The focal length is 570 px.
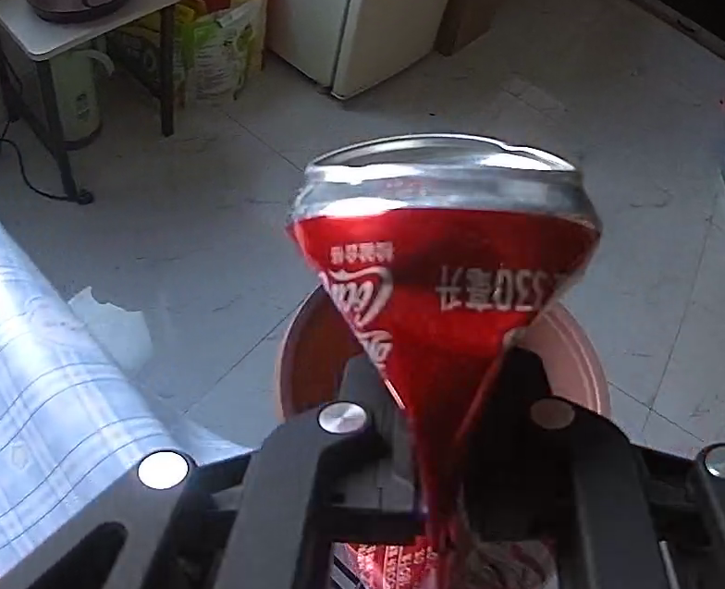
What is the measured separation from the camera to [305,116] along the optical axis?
1541 millimetres

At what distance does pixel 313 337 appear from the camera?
43.3 cm

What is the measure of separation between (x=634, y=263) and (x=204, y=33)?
1305 mm

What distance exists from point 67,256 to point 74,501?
1.036 metres

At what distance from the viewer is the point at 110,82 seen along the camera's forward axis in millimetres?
1446

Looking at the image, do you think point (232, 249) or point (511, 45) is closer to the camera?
point (232, 249)

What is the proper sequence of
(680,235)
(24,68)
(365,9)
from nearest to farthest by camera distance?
(24,68), (365,9), (680,235)

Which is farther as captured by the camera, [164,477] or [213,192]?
[213,192]

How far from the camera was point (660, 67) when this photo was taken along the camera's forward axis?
83.69 inches

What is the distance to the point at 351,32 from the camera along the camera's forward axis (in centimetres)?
137.3

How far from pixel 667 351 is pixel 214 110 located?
1371mm

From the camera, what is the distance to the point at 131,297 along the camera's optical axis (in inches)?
45.51

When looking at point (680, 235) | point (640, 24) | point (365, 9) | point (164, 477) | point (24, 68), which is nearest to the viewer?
point (164, 477)

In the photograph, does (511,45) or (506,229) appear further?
(511,45)

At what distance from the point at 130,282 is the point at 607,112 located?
1.660 m

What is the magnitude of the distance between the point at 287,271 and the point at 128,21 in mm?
637

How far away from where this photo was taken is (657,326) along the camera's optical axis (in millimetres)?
1355

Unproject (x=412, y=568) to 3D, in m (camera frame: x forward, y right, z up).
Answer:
(0.087, 0.007, -0.046)

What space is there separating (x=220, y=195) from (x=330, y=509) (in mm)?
1338

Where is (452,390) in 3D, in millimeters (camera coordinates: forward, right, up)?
(76, 12, -13)

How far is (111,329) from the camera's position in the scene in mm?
1110

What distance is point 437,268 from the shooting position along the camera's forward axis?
0.076 m

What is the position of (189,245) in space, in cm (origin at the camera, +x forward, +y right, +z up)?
(125.0, -39.3, 9.8)
